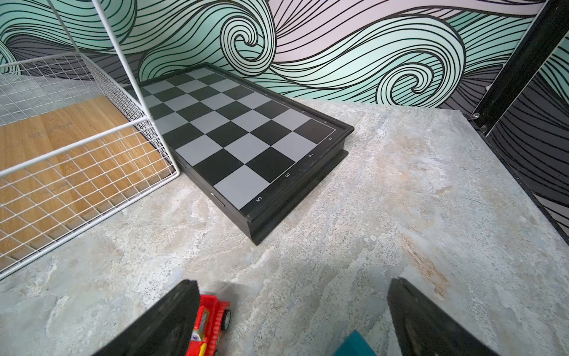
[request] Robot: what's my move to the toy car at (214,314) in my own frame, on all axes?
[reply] Left: 2.2 inches; down: 2.5 inches; forward: 1.1 inches.
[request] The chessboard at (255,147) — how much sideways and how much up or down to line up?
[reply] Left: 1.6 inches; up: 0.3 inches.
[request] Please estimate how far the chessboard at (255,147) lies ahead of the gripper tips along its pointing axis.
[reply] Roughly 6.9 inches.
